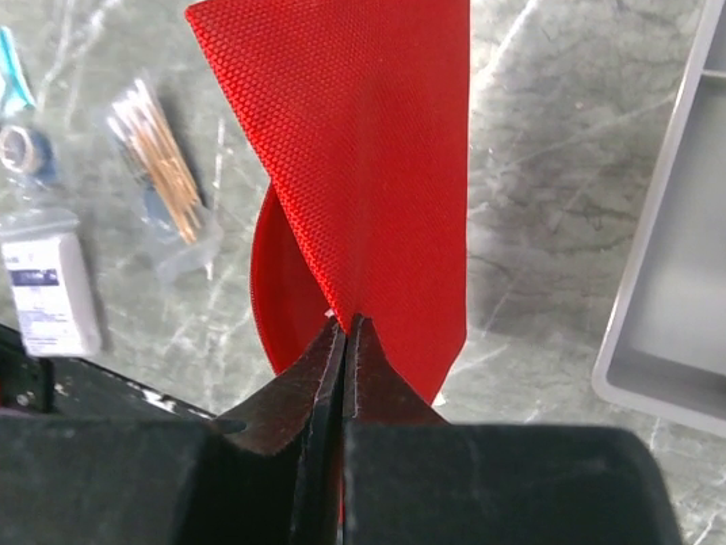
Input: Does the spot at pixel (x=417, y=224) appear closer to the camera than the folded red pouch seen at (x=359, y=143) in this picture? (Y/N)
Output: N
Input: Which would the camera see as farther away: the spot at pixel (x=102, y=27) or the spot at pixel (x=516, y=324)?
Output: the spot at pixel (x=102, y=27)
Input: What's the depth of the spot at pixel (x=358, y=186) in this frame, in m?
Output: 0.13m
